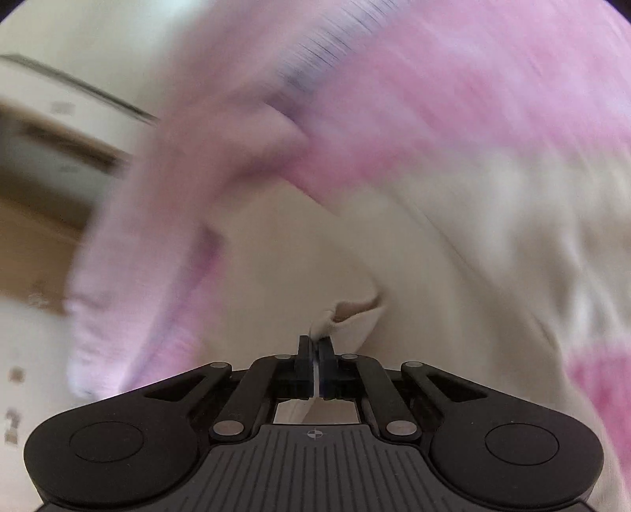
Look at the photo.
> I'm wondering how far the surface at (342, 206) is from the surface at (524, 231). Roughly is fine.
About 17 centimeters apart.
> Under 30 centimeters from the camera, the surface at (406, 336)?
yes
> Quick one: depth of the surface at (181, 284)? Roughly is fine.
I'd estimate 44 centimeters.
> How far does the surface at (299, 256) lie from the point of view of this shot? Roughly is fine.
Depth: 29 centimeters.
> Which one is closer up, the surface at (458, 271) or the surface at (196, 42)?
The surface at (458, 271), it seems.
> How far into the scene is the surface at (524, 231), counting from the camera? Roughly is fine.
That's 15 centimeters.
> Could you work out the distance between the surface at (458, 271) and the surface at (196, 42)? Roughly is fine.
Best guess: 45 centimeters.
